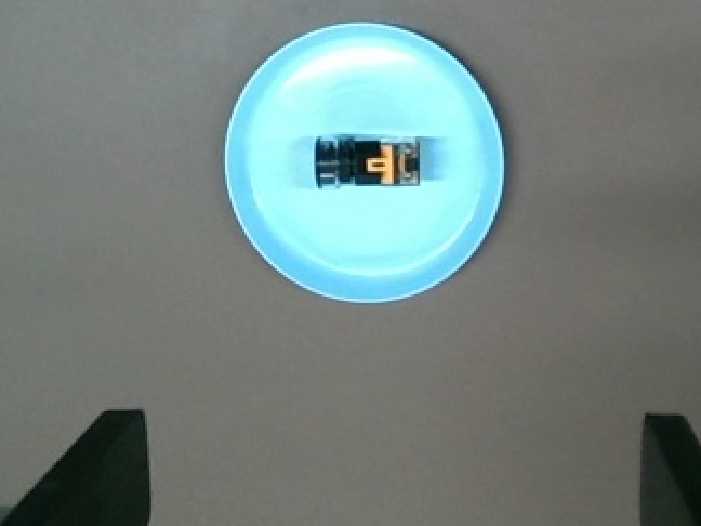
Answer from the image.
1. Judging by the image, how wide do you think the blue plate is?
around 18.4cm
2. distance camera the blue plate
around 56.9cm
